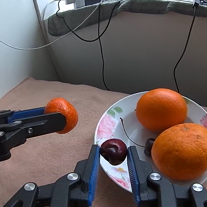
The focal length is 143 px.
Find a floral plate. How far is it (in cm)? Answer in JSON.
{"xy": [104, 127], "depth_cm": 20.7}
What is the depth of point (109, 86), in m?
0.485
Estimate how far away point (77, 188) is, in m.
0.072
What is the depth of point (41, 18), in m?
0.409
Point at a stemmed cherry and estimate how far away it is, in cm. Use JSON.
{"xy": [148, 146], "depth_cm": 17.9}
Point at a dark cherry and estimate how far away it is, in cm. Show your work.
Pixel: (113, 151)
Opposite edges: (104, 141), (124, 159)
Apparent span = sqrt((124 - 104)^2 + (159 - 141)^2) = 27 px
Real span: about 2.3 cm
Depth = focal length * real span / apparent span = 143 * 2.3 / 27 = 12.2 cm
